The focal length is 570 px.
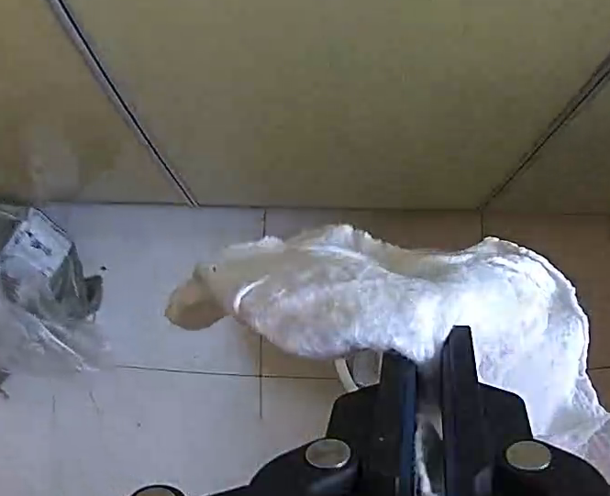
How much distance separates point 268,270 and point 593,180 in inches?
21.54

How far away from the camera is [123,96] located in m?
0.44

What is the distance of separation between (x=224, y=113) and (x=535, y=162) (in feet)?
1.02

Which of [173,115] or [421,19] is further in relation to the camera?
[173,115]

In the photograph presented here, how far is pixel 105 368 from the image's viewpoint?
28.33 inches

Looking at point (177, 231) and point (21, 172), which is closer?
point (21, 172)

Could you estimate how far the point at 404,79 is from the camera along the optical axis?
0.39 m

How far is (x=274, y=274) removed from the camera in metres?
0.14

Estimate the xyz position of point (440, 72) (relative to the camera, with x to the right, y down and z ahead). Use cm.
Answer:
(9.4, -12.5, 38.0)

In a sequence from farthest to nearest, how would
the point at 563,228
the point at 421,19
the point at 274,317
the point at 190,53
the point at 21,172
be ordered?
the point at 563,228 > the point at 21,172 > the point at 190,53 > the point at 421,19 > the point at 274,317

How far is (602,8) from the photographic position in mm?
281

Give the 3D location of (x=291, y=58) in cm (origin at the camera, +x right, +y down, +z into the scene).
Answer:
(-1.3, -12.9, 37.3)

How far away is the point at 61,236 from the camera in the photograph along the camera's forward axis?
690 millimetres

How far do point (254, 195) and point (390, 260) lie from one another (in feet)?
1.81

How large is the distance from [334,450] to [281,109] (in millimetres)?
399

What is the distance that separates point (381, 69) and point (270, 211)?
15.33 inches

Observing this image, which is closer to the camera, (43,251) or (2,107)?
(2,107)

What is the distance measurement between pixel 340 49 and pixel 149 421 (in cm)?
54.8

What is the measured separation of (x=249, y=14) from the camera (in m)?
0.32

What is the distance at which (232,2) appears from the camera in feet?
1.02

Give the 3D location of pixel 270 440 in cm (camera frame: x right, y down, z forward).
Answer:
(-5.2, 24.4, 69.3)

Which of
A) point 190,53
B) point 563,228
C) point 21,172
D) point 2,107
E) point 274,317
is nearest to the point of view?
point 274,317

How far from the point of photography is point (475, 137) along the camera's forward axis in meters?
0.49
